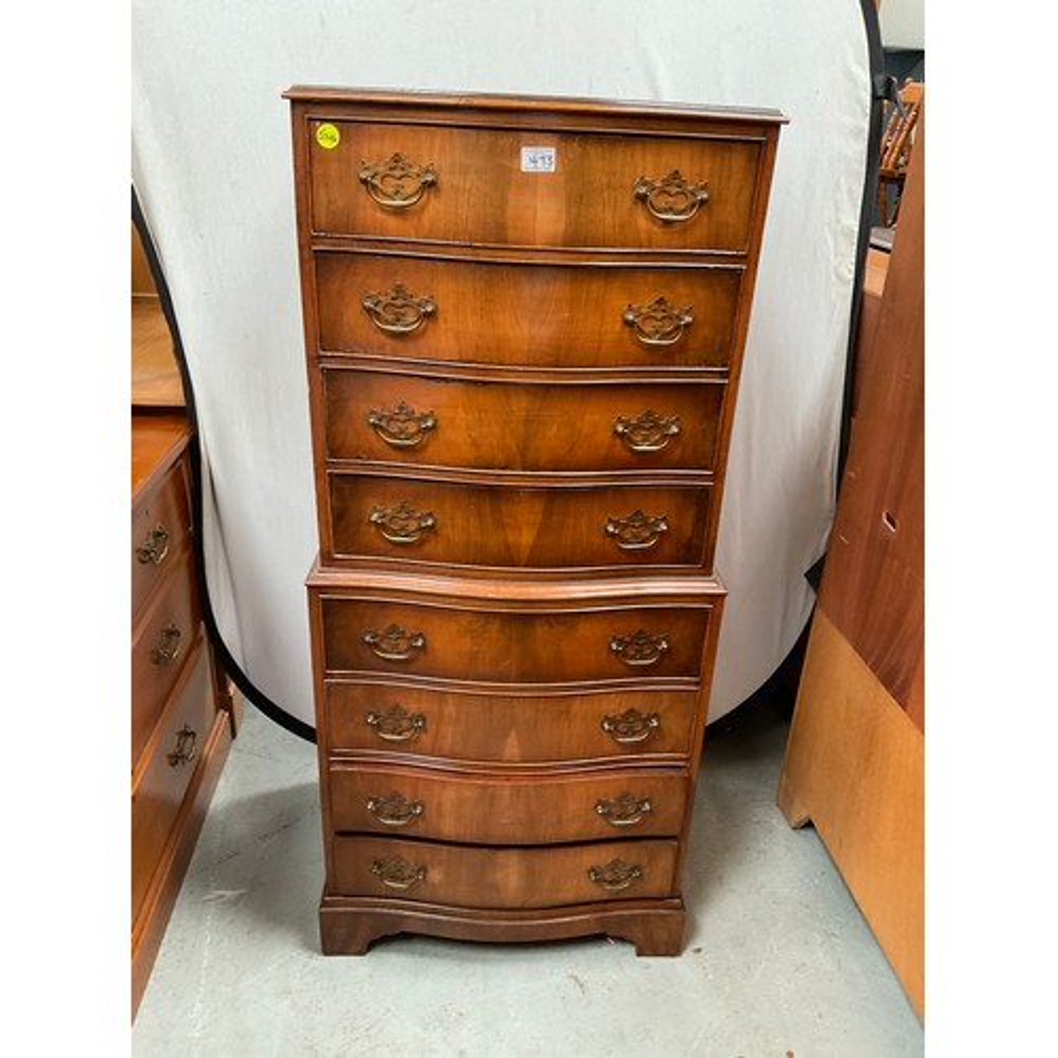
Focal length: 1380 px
Out of the spot at 400,688 and the brass drawer handle @ 396,180, the one further from the camera is the spot at 400,688.
The direct distance between the brass drawer handle @ 396,180 and the drawer front @ 532,187 works out to 0.17 m.
The drawer front @ 532,187 sits 1.69 m from the camera.
Relative to the camera, the reproduction walnut chest @ 515,500 sits at a depth of 1.86 m.
The distance between the lens and the spot at 874,464 is 2.11 m.
Seen from the camera, the spot at 841,563 lies at a depth of 2.25 m.
The z-distance from the camera to the spot at 367,779 is 2.03 m.
Between the reproduction walnut chest @ 515,500 and the spot at 400,688, the distance is 0.33 m.
